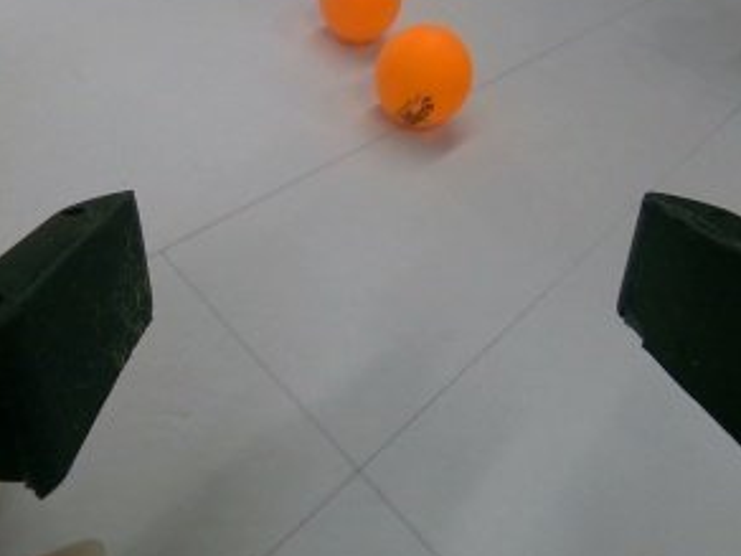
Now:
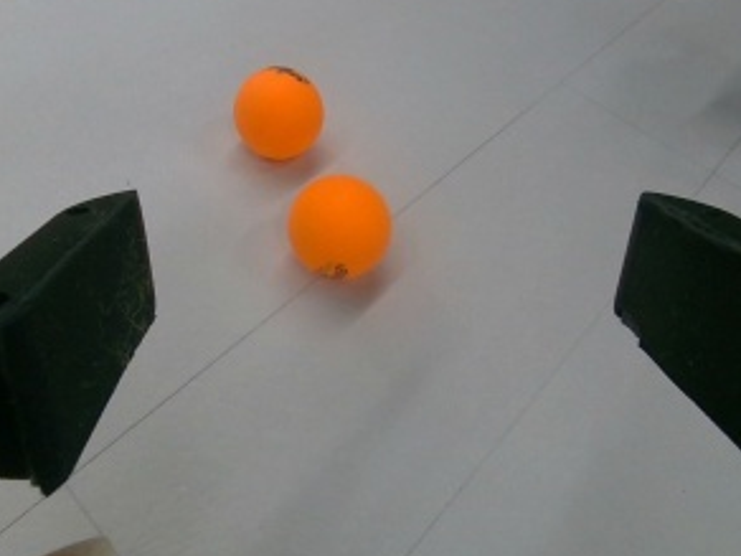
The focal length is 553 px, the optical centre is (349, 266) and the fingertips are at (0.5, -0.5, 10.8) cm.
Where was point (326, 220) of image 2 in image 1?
[415, 57]
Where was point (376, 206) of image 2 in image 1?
[462, 52]
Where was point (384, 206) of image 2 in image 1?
[468, 56]
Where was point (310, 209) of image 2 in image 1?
[399, 52]
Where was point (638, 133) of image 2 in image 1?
[678, 64]
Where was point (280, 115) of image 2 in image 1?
out of view
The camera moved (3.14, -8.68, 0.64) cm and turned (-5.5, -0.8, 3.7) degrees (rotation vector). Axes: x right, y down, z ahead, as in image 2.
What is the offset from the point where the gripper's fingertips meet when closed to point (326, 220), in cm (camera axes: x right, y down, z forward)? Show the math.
Same point in image 1: (415, 57)
Lens distortion: small
Without the rotation = (415, 57) rotated by (5.5, 0.8, -3.7) degrees = (410, -11)
Shift in y = -11 − 220 = -231 px
Pixels from centre = -11 − 266 = -277 px
Depth = (focal length × move down − pixels from centre × move ahead) / shift = (553 × (-8.68) − (-277) × 0.64) / (-231) = (-4800.04 − (-177.28)) / (-231) = -4622.76 / (-231) = 20.0 cm
Right of the camera = (x − centre x) × depth / focal length = (326 − 349) × 20.0 / 553 = -0.8 cm
Down from the camera = (y − centre y) × depth / focal length = (220 − 266) × 20.0 / 553 = -1.7 cm
Offset = (right, down, depth) − fingertips = (-0.8, -1.7, 20.0) − (0.5, -0.5, 10.8) = (-1.3, -1.2, 9.2) cm
Between the fingers? no
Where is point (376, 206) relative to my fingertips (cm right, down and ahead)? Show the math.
Same point in image 1: (462, 52)
Lens distortion: small
Without the rotation = (462, 52) rotated by (5.5, 0.8, -3.7) degrees = (459, -20)
Shift in y = -20 − 206 = -226 px
Pixels from centre = -20 − 266 = -286 px
Depth = (focal length × move down − pixels from centre × move ahead) / shift = (553 × (-8.68) − (-286) × 0.64) / (-226) = (-4800.04 − (-183.04)) / (-226) = -4617 / (-226) = 20.4 cm
Right of the camera = (x − centre x) × depth / focal length = (376 − 349) × 20.4 / 553 = 1.0 cm
Down from the camera = (y − centre y) × depth / focal length = (206 − 266) × 20.4 / 553 = -2.2 cm
Offset = (right, down, depth) − fingertips = (1.0, -2.2, 20.4) − (0.5, -0.5, 10.8) = (0.5, -1.7, 9.6) cm
Between the fingers? no
